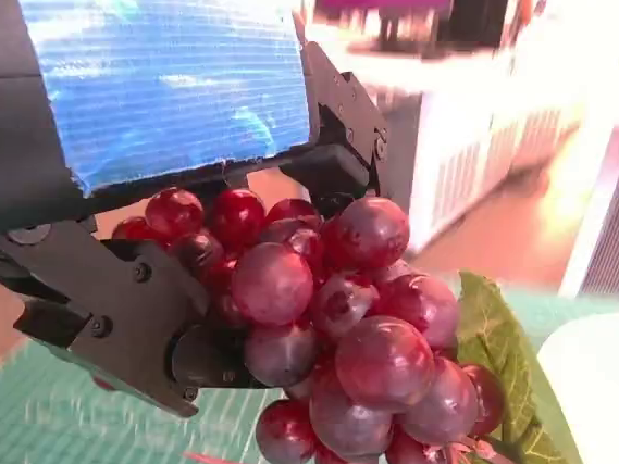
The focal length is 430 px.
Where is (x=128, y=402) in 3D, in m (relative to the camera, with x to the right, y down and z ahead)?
(-0.106, 0.100, 0.249)

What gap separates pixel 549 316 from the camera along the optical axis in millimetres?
318

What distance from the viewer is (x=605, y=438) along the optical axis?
0.212 meters

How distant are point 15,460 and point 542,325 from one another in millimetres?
336

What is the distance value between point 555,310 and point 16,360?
38.5 cm

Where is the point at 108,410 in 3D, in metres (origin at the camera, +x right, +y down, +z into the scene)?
(-0.116, 0.103, 0.245)

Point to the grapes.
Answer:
(344, 345)

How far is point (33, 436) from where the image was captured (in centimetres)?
22.9

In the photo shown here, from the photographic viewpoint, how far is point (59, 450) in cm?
22.2

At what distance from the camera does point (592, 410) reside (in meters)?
0.217

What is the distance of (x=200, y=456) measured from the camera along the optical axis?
0.715 feet

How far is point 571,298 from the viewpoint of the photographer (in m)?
0.341

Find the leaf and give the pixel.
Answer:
[503, 375]

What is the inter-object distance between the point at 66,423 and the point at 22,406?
0.107 ft

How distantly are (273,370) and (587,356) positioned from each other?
20.7cm

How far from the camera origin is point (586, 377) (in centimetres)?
22.0
